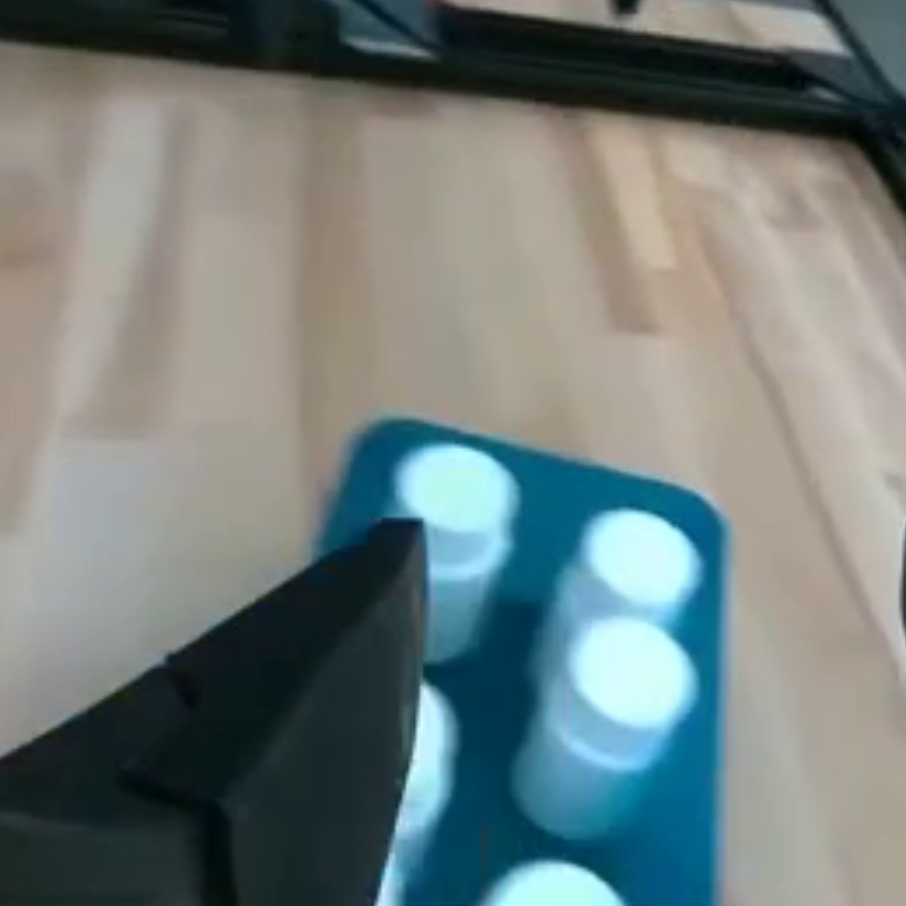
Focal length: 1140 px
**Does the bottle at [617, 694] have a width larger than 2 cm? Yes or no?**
Yes

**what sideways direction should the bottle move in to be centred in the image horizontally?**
Left

